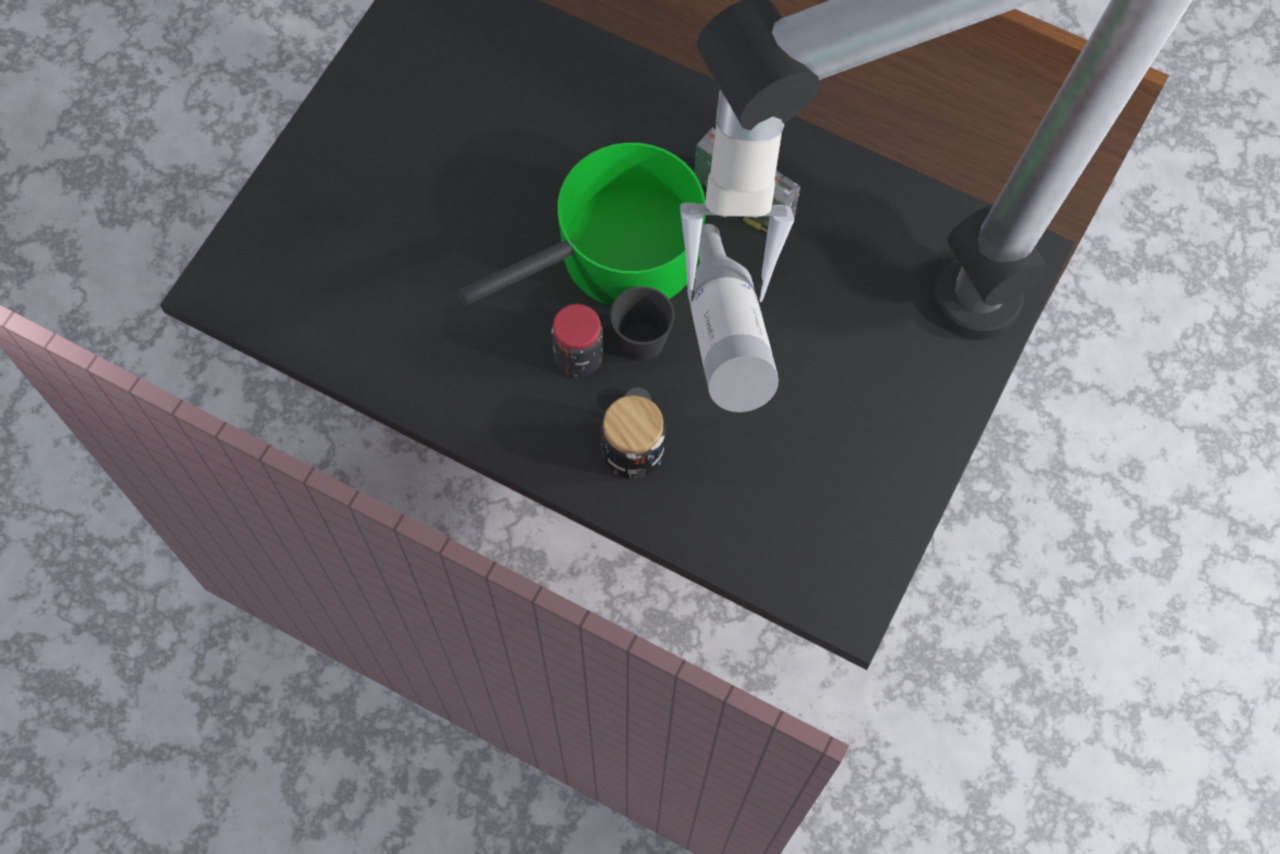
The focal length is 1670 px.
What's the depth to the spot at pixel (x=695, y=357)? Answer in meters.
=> 2.31 m
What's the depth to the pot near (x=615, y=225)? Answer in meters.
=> 2.37 m
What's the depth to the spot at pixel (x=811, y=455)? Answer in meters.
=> 2.25 m
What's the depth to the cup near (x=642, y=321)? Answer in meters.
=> 2.32 m
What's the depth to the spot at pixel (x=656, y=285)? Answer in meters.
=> 2.27 m
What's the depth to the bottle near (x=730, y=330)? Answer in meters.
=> 1.82 m
